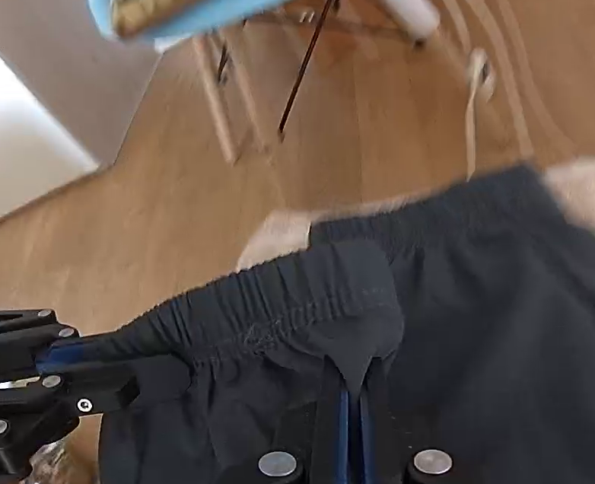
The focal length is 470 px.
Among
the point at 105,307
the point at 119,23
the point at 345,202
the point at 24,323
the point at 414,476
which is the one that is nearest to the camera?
the point at 414,476

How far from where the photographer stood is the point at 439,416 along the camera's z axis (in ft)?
0.47

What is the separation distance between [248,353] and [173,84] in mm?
1364

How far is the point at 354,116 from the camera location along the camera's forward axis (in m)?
0.81

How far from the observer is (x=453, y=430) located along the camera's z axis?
0.14 metres

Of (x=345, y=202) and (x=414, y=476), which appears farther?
(x=345, y=202)

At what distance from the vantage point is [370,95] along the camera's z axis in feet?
2.75

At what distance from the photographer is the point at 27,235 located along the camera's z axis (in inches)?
48.36

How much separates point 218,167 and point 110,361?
35.39 inches

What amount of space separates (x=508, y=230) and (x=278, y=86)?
918mm

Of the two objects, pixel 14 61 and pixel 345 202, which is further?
pixel 14 61

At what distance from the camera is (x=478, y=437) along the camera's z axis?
133 mm

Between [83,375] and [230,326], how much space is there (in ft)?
0.18

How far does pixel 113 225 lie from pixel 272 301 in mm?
1016

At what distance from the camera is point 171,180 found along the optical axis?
1073mm

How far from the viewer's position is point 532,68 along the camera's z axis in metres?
0.75

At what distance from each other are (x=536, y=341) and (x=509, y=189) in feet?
0.25

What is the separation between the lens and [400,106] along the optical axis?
2.600ft

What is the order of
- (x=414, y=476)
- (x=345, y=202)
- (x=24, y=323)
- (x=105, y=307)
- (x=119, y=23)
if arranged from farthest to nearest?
(x=105, y=307), (x=345, y=202), (x=119, y=23), (x=24, y=323), (x=414, y=476)

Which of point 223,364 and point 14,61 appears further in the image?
point 14,61

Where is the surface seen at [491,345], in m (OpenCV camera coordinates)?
(0.067, 0.036, 0.151)

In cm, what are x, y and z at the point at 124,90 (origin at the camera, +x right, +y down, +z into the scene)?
(-54.7, -47.1, 134.1)

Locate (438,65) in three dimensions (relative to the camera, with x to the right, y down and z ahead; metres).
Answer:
(0.267, -0.344, 0.831)
